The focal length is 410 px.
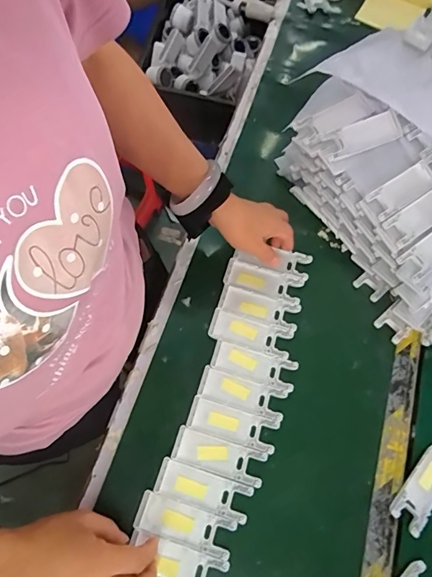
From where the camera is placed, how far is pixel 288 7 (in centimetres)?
85.1

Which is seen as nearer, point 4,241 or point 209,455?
point 4,241

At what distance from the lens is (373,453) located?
50.0cm

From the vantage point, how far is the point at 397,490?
0.485 m

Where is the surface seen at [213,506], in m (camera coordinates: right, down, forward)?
(-0.003, 0.245, 0.449)

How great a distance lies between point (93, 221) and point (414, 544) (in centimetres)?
49.3

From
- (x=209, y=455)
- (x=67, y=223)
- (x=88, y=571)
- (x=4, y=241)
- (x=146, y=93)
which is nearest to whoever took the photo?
(x=4, y=241)

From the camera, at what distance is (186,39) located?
1282 millimetres

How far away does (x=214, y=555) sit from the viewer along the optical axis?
1.389ft

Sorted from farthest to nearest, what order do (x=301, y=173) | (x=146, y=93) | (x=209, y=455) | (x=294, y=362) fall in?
(x=301, y=173), (x=294, y=362), (x=209, y=455), (x=146, y=93)

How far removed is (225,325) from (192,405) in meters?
0.113

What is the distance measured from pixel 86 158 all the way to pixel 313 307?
0.410 meters

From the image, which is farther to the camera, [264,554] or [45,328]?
[264,554]

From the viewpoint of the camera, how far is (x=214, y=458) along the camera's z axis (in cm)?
47.1

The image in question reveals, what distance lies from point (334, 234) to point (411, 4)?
0.583 metres

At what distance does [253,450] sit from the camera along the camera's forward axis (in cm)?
47.5

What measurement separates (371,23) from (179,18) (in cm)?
68.3

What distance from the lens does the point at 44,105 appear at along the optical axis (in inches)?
8.13

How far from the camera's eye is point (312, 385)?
0.523 metres

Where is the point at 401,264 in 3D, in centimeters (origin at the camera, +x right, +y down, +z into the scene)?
(23.6, -2.9, 54.0)

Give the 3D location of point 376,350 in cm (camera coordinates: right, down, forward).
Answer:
(21.3, 8.4, 55.5)

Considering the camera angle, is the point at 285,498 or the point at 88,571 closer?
the point at 88,571

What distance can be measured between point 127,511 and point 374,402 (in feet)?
1.075
